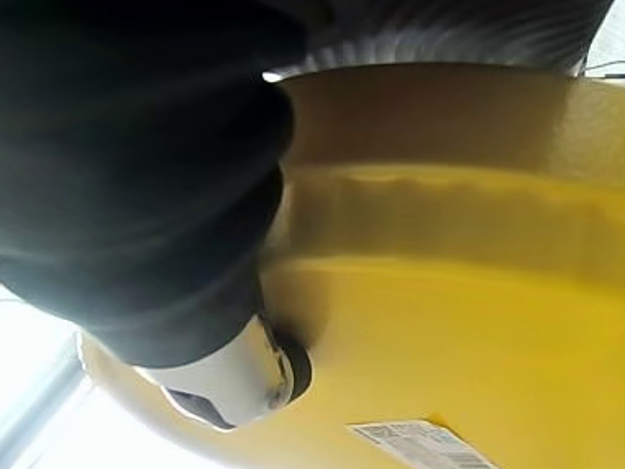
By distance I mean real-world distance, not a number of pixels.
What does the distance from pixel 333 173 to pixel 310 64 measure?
0.080 ft

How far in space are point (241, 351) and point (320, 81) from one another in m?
0.050

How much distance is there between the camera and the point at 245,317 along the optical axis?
81 mm

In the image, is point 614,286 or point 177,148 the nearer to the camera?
point 177,148

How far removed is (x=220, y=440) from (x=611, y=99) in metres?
0.170

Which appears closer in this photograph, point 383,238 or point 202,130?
point 202,130

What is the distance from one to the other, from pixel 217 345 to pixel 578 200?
6.0 centimetres

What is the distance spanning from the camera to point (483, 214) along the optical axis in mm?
77

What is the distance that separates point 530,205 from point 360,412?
94 millimetres

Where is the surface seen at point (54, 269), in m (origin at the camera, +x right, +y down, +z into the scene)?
(-0.028, 0.004, 0.061)

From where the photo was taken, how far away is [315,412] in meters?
0.157

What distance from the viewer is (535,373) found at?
10.5cm

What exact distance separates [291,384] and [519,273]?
5.9 centimetres

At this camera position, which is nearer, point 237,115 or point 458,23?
point 237,115

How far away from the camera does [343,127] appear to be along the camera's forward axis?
90 mm

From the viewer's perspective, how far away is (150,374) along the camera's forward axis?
8.2 cm

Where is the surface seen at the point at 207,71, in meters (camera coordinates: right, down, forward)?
(-0.010, -0.015, 0.053)

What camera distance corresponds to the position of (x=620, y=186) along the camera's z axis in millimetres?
77

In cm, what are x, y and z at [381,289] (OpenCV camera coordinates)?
(1.3, 1.1, 9.7)

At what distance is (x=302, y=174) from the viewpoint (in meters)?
0.087

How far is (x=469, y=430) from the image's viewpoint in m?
0.138
